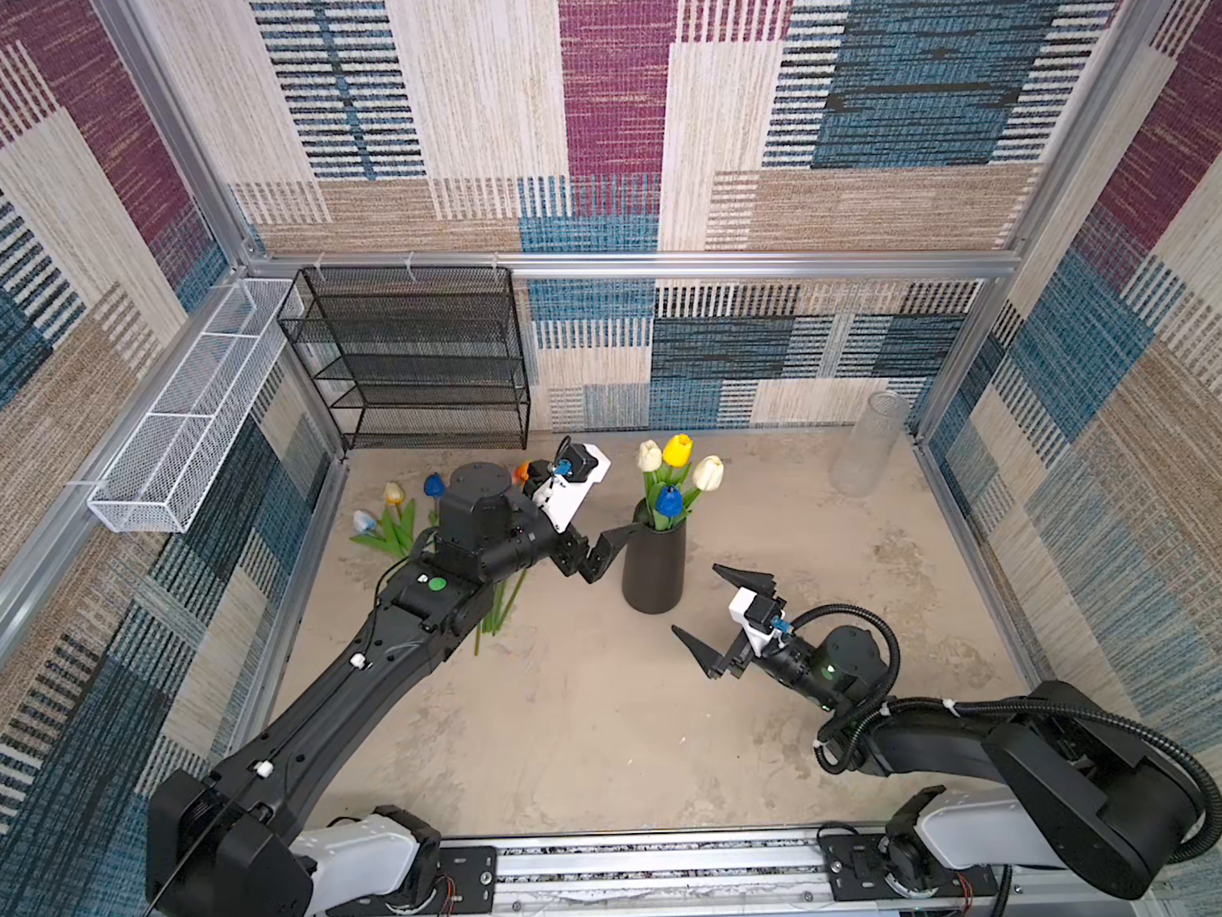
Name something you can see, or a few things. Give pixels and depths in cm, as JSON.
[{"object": "yellow tulip", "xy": [678, 450], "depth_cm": 78.9}, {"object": "cream white tulip", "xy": [708, 474], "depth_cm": 76.0}, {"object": "black wire mesh shelf", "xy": [406, 356], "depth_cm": 112.8}, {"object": "clear glass vase", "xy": [865, 452], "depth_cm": 106.0}, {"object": "white wire mesh basket", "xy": [155, 485], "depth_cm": 70.5}]
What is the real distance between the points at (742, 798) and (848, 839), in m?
0.134
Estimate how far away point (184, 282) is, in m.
0.837
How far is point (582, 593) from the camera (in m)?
1.002
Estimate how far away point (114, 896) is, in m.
0.688
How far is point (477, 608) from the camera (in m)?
0.563
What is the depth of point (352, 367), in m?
1.109
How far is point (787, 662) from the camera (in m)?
0.716
